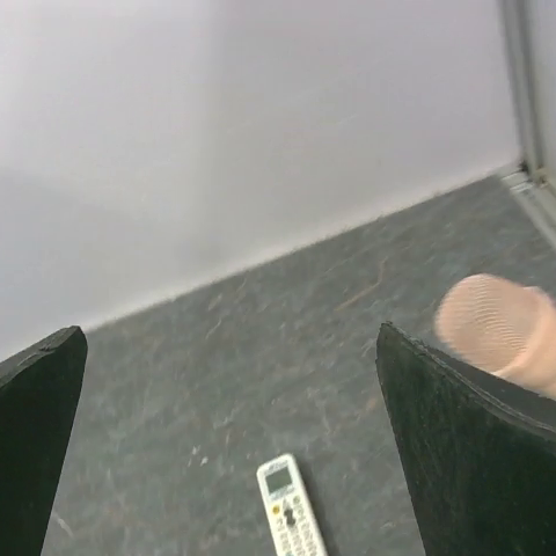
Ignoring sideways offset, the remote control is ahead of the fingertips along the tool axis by 41 millimetres.
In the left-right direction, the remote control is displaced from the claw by 65 millimetres to the right.
